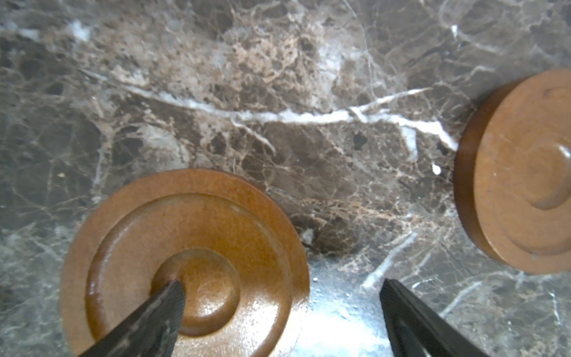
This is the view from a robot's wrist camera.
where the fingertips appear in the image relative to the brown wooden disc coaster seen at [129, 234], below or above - below
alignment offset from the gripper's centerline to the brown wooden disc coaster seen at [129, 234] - 3 inches to the left; 1 inch up
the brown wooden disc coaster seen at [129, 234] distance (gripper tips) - 3 inches
